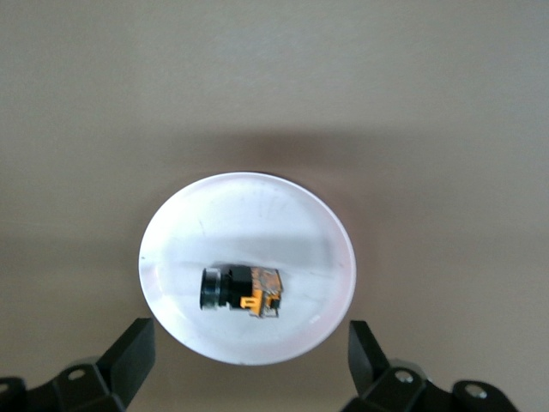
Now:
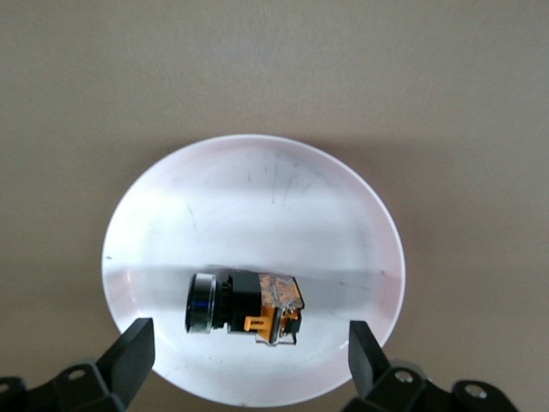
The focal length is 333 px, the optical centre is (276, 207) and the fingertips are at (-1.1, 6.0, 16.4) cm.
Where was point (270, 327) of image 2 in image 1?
[259, 305]
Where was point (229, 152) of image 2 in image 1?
[228, 181]
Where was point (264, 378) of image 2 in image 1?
[256, 342]
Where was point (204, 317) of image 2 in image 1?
[213, 298]
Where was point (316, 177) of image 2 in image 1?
[290, 198]
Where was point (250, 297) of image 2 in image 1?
[245, 284]
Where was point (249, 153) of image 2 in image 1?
[242, 181]
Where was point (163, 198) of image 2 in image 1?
[181, 215]
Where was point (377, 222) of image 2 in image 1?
[335, 230]
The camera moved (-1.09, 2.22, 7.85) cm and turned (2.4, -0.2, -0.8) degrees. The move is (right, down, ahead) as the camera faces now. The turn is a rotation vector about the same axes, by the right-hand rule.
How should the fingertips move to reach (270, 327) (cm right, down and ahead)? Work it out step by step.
In image 1: (259, 305)
Lens distortion: small
With the camera's turn undone = (259, 305) rotated by (-2.4, 0.2, 0.8) degrees = (258, 320)
Parallax in x = 258 - 270 = -12 px
Pixels from centre = 258 - 276 = -18 px
Depth = (focal length * move right - pixels from centre * move ahead) / parallax = (333 * (-1.09) - (-18) * 7.85) / (-12) = (-362.97 - (-141.3)) / (-12) = -221.67 / (-12) = 18.5 cm
Right of the camera = (x - centre x) * depth / focal length = (270 - 276) * 18.5 / 333 = -0.3 cm
Down from the camera = (y - centre y) * depth / focal length = (327 - 207) * 18.5 / 333 = 6.7 cm
Offset = (right, down, depth) - fingertips = (-0.3, 6.7, 18.5) - (-1.1, 6.0, 16.4) = (0.8, 0.7, 2.1) cm
Between the fingers? no
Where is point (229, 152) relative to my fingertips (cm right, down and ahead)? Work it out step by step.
In image 1: (228, 181)
Lens distortion: small
With the camera's turn undone = (228, 181) rotated by (-2.4, 0.2, 0.8) degrees = (230, 194)
Parallax in y = 194 - 152 = 42 px
Pixels from centre = 194 - 207 = -13 px
Depth = (focal length * move down - pixels from centre * move ahead) / parallax = (333 * 2.22 - (-13) * 7.85) / 42 = (739.26 - (-102.05)) / 42 = 841.31 / 42 = 20.0 cm
Right of the camera = (x - centre x) * depth / focal length = (229 - 276) * 20.0 / 333 = -2.8 cm
Down from the camera = (y - centre y) * depth / focal length = (152 - 207) * 20.0 / 333 = -3.3 cm
Offset = (right, down, depth) - fingertips = (-2.8, -3.3, 20.0) - (-1.1, 6.0, 16.4) = (-1.7, -9.3, 3.6) cm
Between the fingers? no
